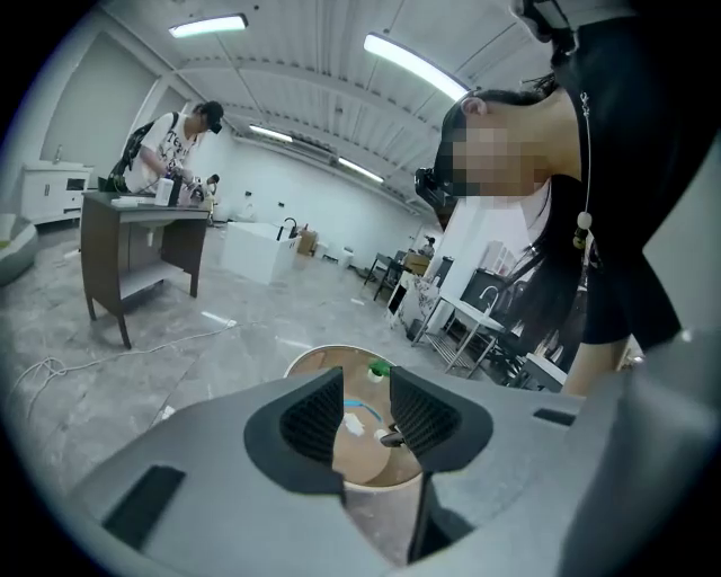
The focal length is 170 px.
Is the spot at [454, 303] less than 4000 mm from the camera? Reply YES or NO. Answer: YES
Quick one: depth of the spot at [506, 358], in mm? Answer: Somewhere near 1415 mm.
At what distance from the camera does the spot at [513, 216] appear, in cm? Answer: 280 cm, roughly.
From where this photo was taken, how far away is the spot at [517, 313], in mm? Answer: Close to 1329 mm.
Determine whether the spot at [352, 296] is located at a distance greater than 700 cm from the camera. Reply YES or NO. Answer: NO
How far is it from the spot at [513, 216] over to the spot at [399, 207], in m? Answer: Approximately 3.05 m.
